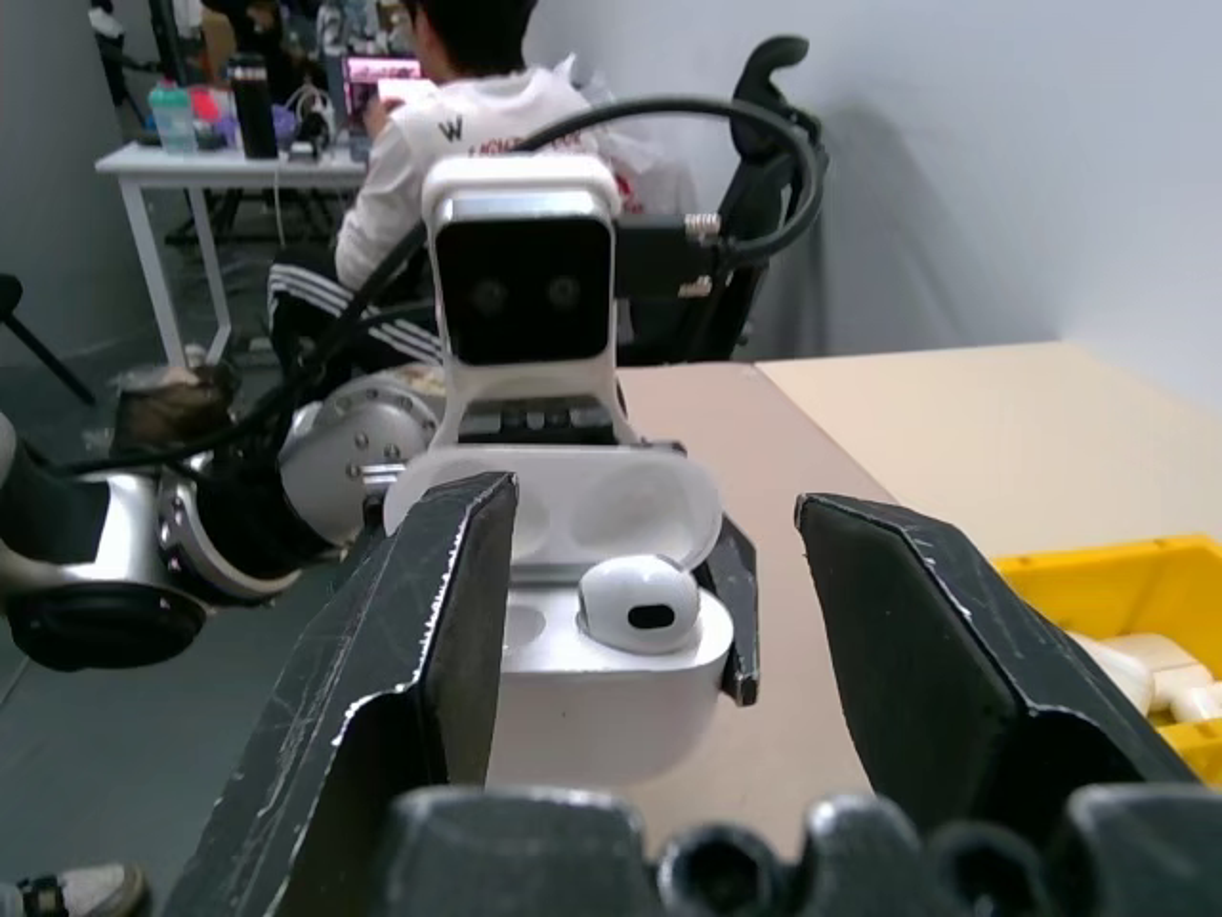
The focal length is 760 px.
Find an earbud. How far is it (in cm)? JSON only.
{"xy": [638, 600], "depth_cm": 12.4}
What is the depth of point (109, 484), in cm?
29.6
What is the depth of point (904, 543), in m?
0.076
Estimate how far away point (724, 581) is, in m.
0.158
